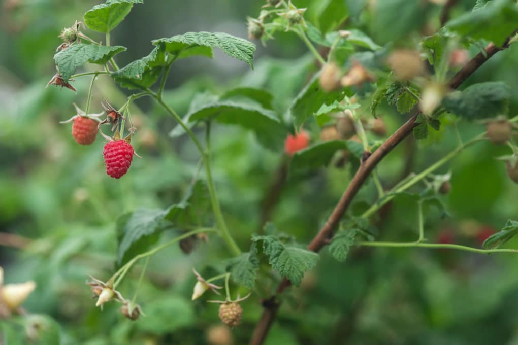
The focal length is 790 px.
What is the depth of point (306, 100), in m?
0.38
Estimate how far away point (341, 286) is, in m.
0.57
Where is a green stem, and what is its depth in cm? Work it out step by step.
Pixel: (209, 178)
Endpoints: (151, 91), (239, 254)
Size in pixels = √((239 - 151)² + (254 - 91)²) = 185 px
Real size ≈ 10.1 cm
Distance = focal length · real size / size in pixels = 790 · 10.1 / 185 = 43.1 cm
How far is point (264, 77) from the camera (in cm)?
55.9
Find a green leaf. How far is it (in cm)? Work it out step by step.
Pixel: (207, 45)
Endpoints: (153, 41), (254, 49)
Size in pixels = √((254 - 153)² + (49 - 41)²) = 101 px
Real size ≈ 4.7 cm
Distance = focal length · real size / size in pixels = 790 · 4.7 / 101 = 36.8 cm
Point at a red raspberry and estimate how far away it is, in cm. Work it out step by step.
Pixel: (118, 157)
Endpoints: (115, 178), (120, 139)
Size in pixels = √((120 - 115)² + (178 - 139)²) = 39 px
Real size ≈ 1.8 cm
Distance = focal length · real size / size in pixels = 790 · 1.8 / 39 = 36.5 cm
